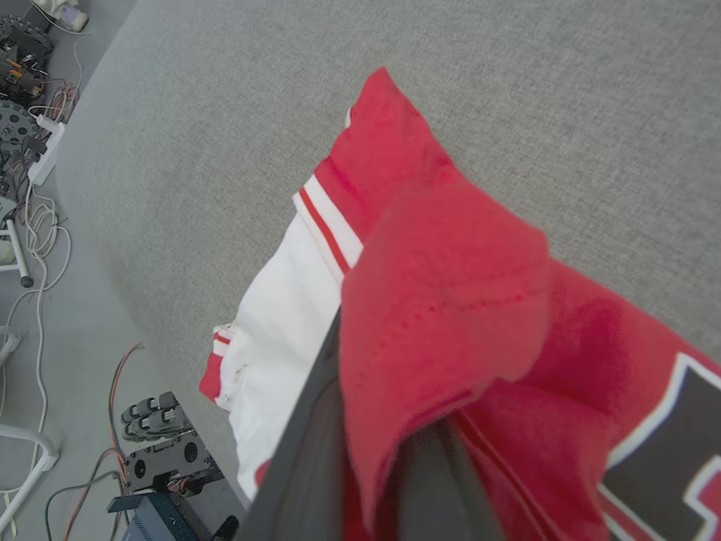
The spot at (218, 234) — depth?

236 millimeters

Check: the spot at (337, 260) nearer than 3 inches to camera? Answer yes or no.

No

